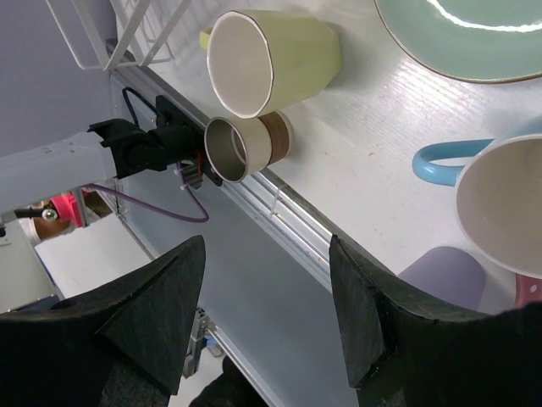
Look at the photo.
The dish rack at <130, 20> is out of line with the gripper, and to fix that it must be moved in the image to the right.
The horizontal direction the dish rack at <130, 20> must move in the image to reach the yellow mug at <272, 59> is right.
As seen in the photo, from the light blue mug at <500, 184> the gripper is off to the left.
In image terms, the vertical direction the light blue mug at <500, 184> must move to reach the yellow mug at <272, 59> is up.
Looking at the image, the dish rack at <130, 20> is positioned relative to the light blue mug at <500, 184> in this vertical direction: up.
